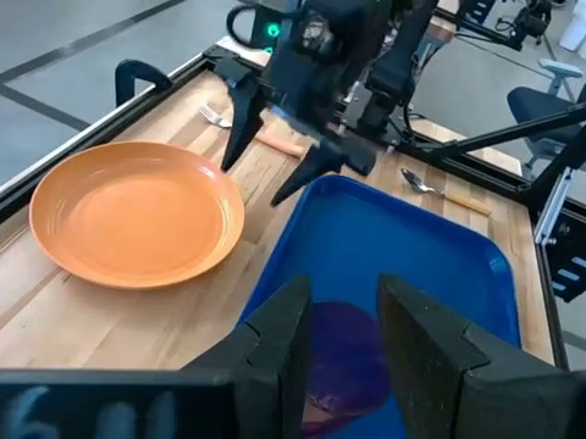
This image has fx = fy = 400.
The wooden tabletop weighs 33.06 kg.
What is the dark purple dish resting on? A blue tray
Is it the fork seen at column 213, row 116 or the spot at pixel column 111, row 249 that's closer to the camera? spot at pixel column 111, row 249
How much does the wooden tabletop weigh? The wooden tabletop weighs 33.06 kg.
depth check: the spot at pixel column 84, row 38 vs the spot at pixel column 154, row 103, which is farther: spot at pixel column 84, row 38
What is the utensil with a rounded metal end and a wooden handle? A spoon
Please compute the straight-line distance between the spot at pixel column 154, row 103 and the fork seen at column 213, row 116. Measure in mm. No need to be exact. 102
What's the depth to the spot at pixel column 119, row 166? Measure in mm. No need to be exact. 572
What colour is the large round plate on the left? Orange
